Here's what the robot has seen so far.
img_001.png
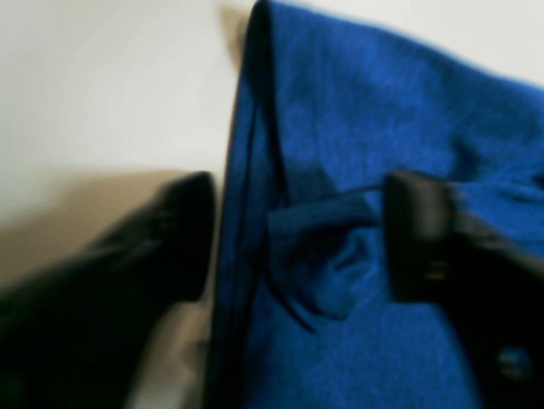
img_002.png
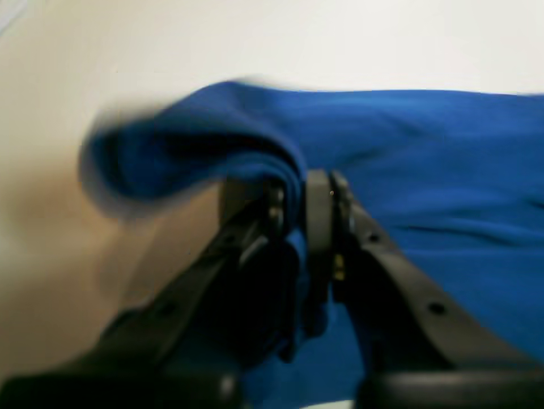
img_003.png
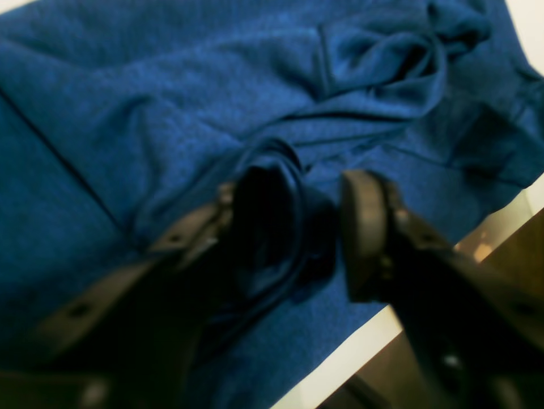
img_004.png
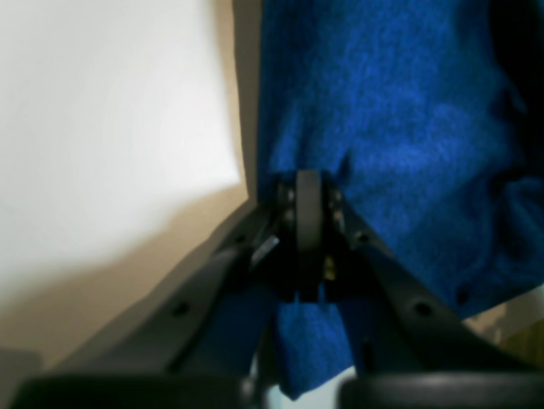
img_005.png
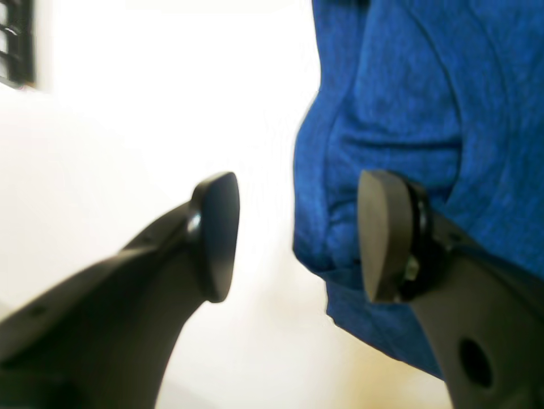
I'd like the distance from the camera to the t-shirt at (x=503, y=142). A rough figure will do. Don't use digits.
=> fourteen centimetres
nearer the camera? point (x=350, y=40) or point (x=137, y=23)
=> point (x=350, y=40)
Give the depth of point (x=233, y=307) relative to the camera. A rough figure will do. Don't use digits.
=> twenty-eight centimetres
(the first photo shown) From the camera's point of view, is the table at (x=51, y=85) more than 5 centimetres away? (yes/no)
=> yes
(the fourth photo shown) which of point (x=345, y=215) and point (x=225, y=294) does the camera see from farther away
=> point (x=345, y=215)
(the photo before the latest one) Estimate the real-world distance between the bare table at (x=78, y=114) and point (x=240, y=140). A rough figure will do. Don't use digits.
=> five centimetres
